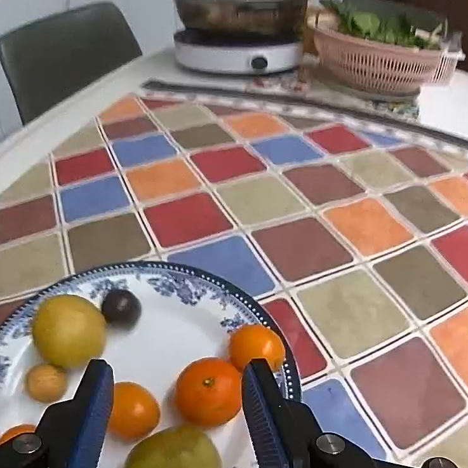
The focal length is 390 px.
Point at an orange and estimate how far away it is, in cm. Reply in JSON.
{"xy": [208, 387], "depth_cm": 20.3}
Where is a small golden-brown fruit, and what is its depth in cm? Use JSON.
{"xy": [46, 381], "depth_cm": 22.5}
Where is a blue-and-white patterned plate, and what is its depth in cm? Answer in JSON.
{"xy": [190, 315], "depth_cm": 27.2}
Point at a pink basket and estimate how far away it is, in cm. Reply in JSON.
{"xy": [367, 66], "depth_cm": 47.7}
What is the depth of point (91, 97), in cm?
62.4
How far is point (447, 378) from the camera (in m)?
0.215
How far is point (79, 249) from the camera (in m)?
0.344
